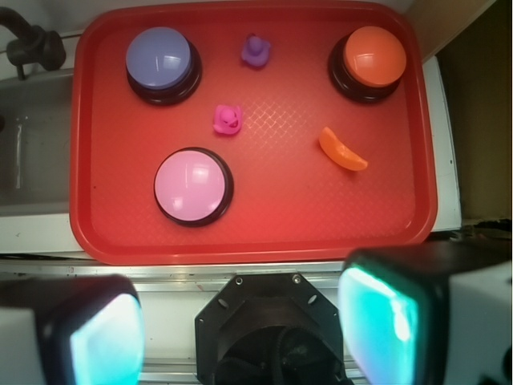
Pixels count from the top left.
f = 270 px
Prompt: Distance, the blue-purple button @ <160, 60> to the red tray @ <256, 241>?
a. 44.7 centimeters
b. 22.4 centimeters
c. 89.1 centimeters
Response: b

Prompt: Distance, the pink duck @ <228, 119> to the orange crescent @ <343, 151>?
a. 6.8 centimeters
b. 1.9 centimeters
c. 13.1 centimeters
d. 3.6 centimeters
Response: c

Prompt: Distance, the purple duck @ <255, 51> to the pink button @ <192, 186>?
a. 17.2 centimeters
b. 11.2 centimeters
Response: a

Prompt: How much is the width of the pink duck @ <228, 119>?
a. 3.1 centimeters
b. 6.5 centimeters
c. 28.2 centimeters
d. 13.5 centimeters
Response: a

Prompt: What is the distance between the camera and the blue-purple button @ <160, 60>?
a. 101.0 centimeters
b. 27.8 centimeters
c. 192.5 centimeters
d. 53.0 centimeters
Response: b

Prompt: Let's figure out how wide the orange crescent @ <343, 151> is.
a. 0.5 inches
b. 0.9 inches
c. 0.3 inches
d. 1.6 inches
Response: b

